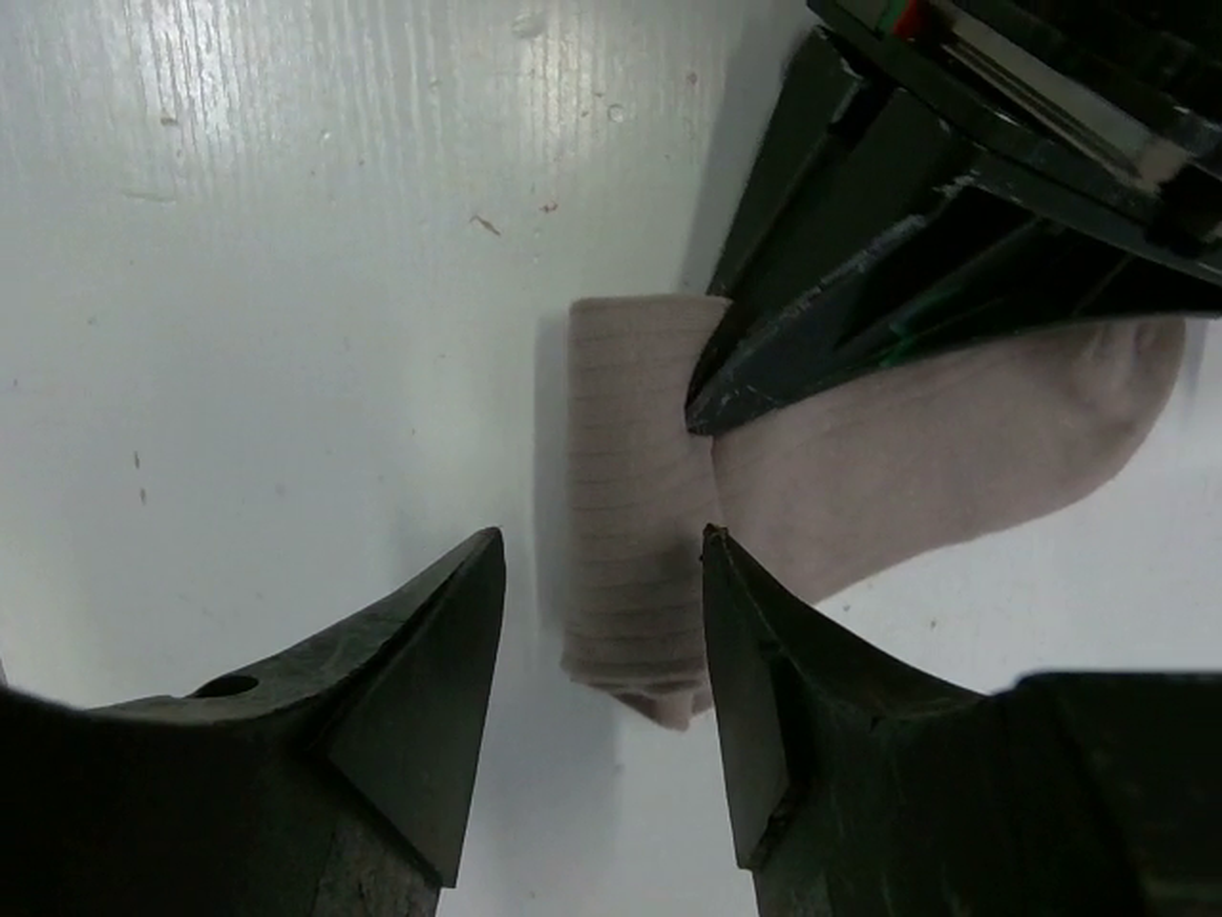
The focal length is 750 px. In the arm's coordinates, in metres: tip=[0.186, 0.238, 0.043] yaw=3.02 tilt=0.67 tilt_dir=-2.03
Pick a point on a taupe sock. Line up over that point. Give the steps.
Taupe sock: pixel (902, 463)
Where the gripper would land: (585, 524)
Error right in the image ≈ 0.092 m
Error up in the image ≈ 0.002 m
Image right, in the arm's axes = (cos(yaw), sin(yaw)) = (cos(3.02), sin(3.02)) = (-0.993, 0.121)
Image up, in the arm's axes = (-sin(yaw), cos(yaw)) = (-0.121, -0.993)
Move = error right * image right + error up * image up = 0.092 * (-0.993, 0.121) + 0.002 * (-0.121, -0.993) = (-0.092, 0.009) m
New position = tip + move = (0.186, 0.238) + (-0.092, 0.009) = (0.094, 0.247) m
Length of the move = sqrt((-0.092)^2 + 0.009^2) = 0.092 m
Lined up before the move (within 0.02 m)? 0.092 >= 0.02, so no
